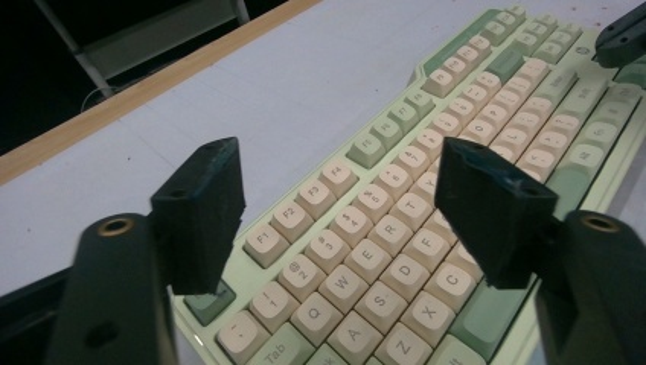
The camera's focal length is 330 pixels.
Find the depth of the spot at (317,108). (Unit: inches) ~11.9 in
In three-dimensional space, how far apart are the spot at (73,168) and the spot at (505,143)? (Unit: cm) ~35.3 cm
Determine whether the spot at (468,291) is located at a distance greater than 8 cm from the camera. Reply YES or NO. YES
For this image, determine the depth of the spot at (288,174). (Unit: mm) ~252 mm
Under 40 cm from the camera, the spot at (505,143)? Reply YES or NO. YES
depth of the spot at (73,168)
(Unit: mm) ~300 mm
